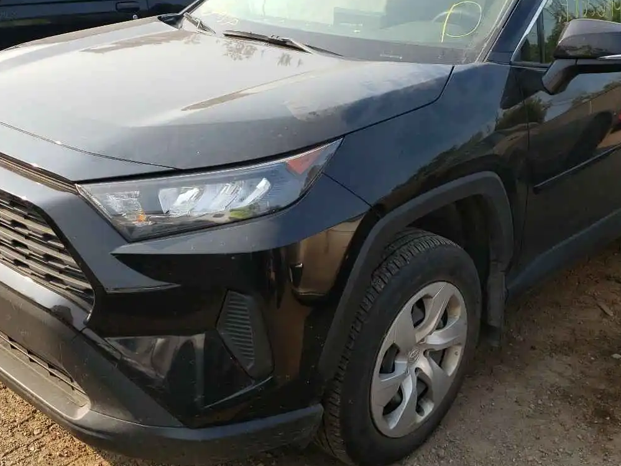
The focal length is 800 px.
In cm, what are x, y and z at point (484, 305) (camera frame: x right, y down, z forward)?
(67, 28, 307)

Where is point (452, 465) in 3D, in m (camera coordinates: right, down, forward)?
(0.50, 0.82, 2.88)

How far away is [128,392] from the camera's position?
2.19m

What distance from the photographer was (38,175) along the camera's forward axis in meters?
2.24

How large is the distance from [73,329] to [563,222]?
2045 mm

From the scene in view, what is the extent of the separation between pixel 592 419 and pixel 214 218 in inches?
74.4

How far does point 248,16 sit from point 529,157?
4.52ft

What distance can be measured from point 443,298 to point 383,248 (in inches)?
14.8

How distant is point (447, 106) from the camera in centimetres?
260

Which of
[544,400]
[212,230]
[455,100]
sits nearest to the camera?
[212,230]

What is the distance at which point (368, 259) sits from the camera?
235cm

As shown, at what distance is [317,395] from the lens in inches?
93.7

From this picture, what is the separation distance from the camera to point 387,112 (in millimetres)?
2435

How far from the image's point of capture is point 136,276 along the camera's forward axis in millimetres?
2116

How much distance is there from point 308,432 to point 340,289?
17.6 inches

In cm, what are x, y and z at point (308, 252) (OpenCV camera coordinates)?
(-1, 5, 218)

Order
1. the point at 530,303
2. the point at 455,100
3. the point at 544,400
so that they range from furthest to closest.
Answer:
the point at 530,303 → the point at 544,400 → the point at 455,100

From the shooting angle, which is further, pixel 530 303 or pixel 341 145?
pixel 530 303

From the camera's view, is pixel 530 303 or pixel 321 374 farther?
pixel 530 303

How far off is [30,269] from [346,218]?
91 cm

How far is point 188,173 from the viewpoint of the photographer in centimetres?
216

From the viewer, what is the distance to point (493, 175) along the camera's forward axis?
278 centimetres

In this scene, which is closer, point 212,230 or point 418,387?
point 212,230
